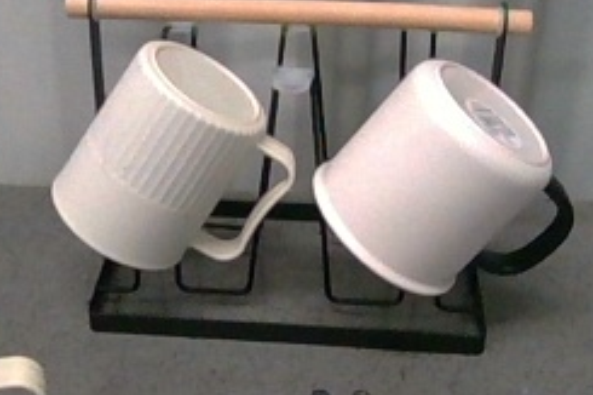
What's the grasp width for the white cup at (446,161)? Roughly is fine. Answer in a sentence. Answer: The white cup at (446,161) is roughly 11 centimetres across.
distance from camera to the white cup at (446,161)? Roughly is fine. Answer in a sentence. Answer: Measured from the camera, the white cup at (446,161) is 45 centimetres away.
